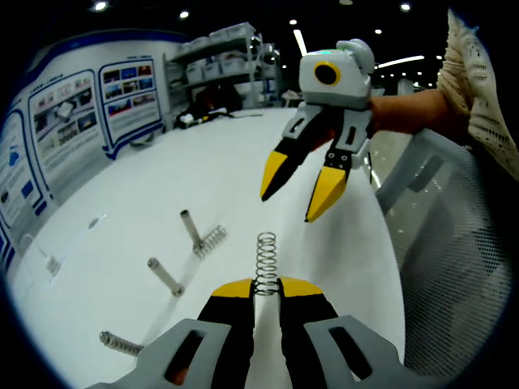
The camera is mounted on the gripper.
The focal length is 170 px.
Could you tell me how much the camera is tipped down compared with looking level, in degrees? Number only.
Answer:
34
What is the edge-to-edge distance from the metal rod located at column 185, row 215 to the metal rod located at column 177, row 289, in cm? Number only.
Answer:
6
